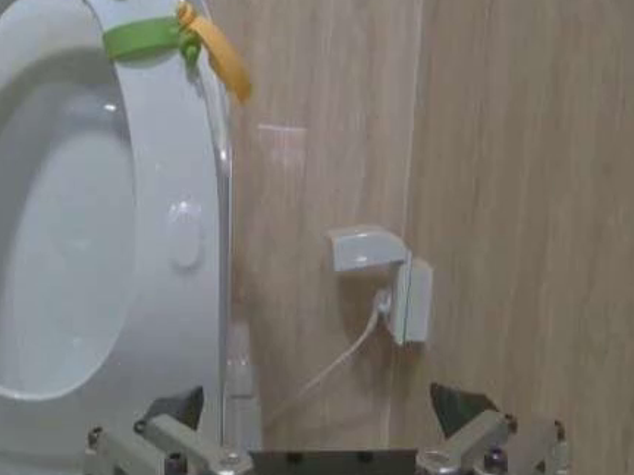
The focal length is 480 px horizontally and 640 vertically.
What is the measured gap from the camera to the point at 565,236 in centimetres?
47.3

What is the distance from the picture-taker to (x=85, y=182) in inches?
20.97

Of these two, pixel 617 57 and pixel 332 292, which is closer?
pixel 617 57

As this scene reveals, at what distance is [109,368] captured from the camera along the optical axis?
0.42m

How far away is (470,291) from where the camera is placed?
670 mm

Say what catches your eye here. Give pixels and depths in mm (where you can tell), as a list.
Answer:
- cord (366,337)
- white wall socket (399,277): 776 mm
- tiled wall (559,101): 498 mm

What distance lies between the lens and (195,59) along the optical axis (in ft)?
1.52

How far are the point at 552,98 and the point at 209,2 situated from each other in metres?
0.55

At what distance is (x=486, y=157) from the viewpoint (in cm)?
64.7

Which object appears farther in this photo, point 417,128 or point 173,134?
point 417,128

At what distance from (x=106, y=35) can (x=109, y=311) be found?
222 millimetres

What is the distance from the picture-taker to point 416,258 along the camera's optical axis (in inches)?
32.78

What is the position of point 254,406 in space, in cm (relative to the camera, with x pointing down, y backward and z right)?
(18.2, -67.2, -8.9)

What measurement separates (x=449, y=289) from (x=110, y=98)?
510 mm

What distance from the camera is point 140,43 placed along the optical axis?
1.503 ft

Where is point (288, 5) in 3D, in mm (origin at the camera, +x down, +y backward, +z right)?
(-295, -818, -49)

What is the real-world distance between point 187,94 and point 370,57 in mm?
447
